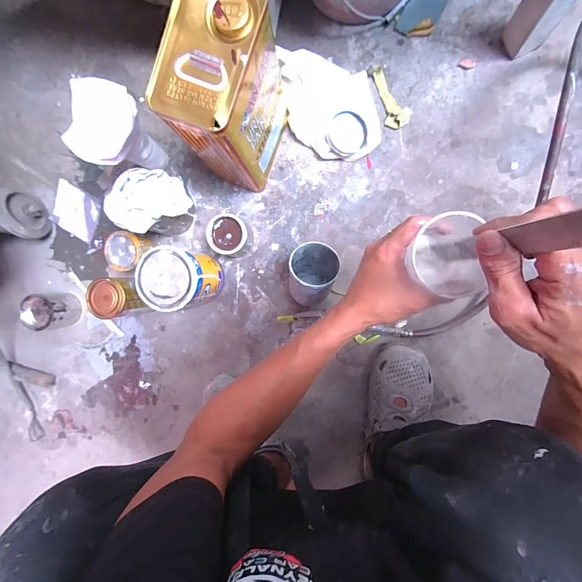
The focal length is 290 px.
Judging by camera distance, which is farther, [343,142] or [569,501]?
[343,142]

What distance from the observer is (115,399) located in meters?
0.65

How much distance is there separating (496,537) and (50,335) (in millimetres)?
858

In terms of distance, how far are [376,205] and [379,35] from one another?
31.8 centimetres

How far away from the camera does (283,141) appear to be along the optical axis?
1.898 ft

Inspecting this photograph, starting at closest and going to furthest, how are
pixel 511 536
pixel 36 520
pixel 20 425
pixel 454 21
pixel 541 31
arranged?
pixel 511 536, pixel 36 520, pixel 541 31, pixel 454 21, pixel 20 425

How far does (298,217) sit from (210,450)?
1.427 feet

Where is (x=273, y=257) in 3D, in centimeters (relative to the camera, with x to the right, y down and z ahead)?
(-3.6, -6.7, 59.3)

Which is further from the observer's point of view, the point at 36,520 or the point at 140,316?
the point at 140,316

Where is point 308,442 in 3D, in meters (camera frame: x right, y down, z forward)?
(0.036, 0.311, 0.598)

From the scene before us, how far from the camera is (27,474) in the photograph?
27.60 inches

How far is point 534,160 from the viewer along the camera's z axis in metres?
0.53

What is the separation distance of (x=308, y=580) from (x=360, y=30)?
2.614 ft

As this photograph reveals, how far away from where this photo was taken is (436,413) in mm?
563

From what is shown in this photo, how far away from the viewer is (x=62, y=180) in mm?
630

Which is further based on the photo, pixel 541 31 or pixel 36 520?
pixel 541 31

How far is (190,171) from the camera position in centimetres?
60.4

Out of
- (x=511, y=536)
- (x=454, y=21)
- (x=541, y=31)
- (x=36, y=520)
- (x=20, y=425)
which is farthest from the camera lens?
(x=20, y=425)

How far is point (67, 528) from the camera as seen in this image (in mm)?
230

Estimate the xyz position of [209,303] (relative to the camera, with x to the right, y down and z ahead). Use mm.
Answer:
(-171, 25, 610)

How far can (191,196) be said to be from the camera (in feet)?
1.99

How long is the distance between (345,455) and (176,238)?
22.27 inches

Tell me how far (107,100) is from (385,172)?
1.584 ft
